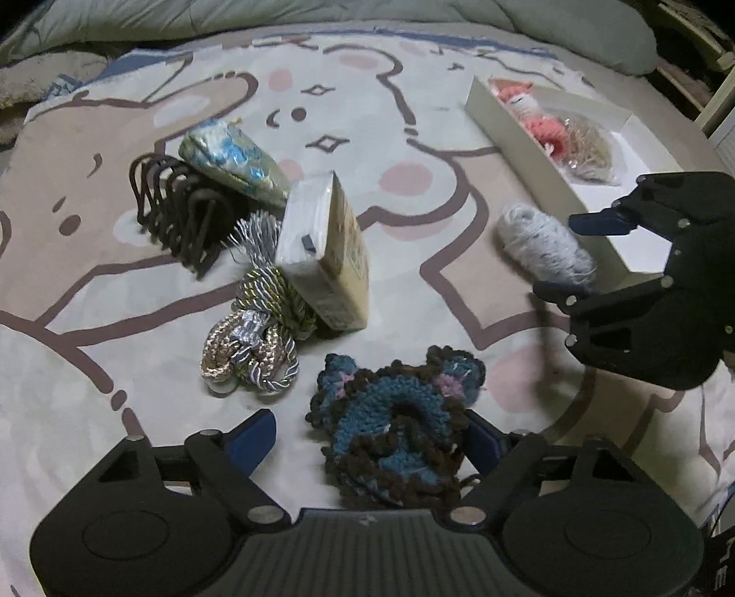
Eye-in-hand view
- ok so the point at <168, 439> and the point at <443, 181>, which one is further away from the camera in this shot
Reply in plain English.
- I think the point at <443, 181>.
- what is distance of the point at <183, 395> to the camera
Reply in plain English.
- Somewhere near 174 millimetres.
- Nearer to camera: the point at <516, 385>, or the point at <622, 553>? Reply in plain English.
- The point at <622, 553>.
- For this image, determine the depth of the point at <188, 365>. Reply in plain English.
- 180 millimetres, roughly.
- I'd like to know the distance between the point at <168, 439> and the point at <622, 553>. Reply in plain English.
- Looks like 200 millimetres.
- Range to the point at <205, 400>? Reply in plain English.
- Roughly 175 millimetres.
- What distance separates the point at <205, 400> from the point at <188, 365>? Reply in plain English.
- The distance is about 23 millimetres.
